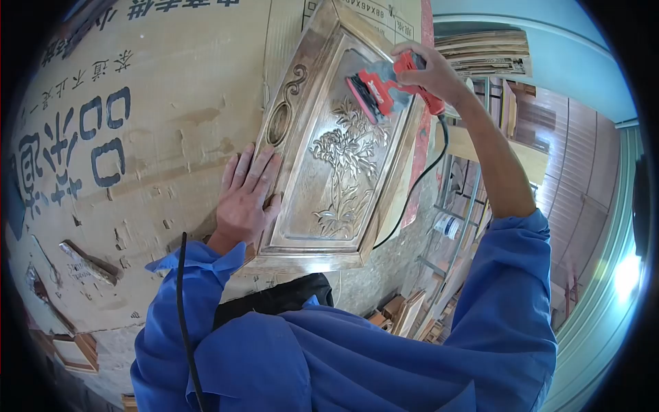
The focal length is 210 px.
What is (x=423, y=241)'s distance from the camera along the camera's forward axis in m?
2.78

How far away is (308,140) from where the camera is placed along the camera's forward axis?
36.1 centimetres

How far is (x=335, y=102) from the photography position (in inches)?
14.19

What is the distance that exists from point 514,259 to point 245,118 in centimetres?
42.8

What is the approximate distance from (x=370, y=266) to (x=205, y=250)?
2070 millimetres

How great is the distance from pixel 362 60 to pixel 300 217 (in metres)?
0.35

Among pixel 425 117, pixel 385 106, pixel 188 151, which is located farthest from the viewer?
pixel 425 117

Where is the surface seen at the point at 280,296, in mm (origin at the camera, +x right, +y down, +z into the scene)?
(-117, 213, 468)

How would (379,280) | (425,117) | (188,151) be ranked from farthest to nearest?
(379,280)
(425,117)
(188,151)

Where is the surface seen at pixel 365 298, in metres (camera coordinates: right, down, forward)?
(0.451, 1.135, 2.457)

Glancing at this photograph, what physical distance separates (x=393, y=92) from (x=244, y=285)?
482mm

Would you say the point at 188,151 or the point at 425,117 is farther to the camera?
the point at 425,117

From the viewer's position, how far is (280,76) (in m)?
0.30

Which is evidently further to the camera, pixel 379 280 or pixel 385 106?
pixel 379 280

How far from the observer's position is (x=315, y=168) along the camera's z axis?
0.39 meters

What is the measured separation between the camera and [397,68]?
0.906ft

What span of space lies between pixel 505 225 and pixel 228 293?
52.2 centimetres

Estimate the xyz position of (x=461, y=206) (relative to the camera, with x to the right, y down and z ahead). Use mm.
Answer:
(2615, -30, 3570)

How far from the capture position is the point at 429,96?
0.930 ft

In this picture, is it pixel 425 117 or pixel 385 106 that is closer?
pixel 385 106

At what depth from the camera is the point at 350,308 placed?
235.9 centimetres

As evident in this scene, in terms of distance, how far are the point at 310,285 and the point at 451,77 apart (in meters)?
0.57

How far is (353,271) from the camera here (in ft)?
6.54
